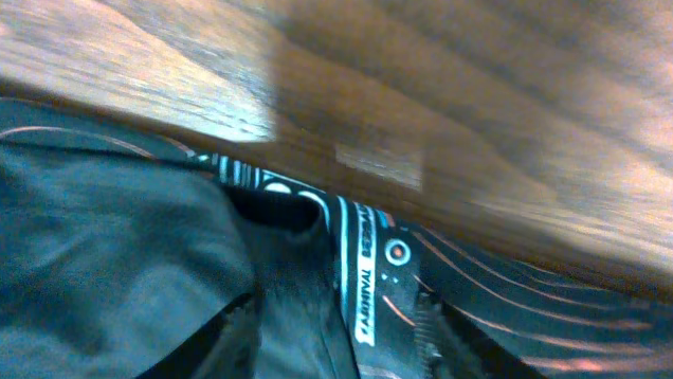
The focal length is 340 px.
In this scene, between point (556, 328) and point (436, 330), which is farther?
point (556, 328)

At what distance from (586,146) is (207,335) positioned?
0.367 feet

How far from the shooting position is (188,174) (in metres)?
0.095

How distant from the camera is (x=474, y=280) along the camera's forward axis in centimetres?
9.9

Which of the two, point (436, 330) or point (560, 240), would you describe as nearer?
point (436, 330)

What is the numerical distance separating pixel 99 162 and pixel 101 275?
0.106ft

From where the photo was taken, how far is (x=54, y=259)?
0.097 m

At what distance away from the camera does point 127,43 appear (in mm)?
92

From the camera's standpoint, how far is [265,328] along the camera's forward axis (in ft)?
0.316

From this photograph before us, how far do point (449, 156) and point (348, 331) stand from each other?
0.058 m

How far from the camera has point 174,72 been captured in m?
0.094

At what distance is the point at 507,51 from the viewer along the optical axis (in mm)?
91

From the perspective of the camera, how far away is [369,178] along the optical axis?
10.4 cm

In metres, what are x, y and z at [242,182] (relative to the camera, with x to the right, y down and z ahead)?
(-0.027, -0.002, 0.098)

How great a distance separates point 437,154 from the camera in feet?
0.332

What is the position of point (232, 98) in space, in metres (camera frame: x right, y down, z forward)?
(-0.029, -0.025, 0.096)

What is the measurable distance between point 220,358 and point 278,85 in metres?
0.068

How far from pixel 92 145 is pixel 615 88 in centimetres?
14.5

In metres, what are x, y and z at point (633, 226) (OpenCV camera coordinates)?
(0.095, 0.012, 0.108)

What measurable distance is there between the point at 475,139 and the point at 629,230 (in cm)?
6.1
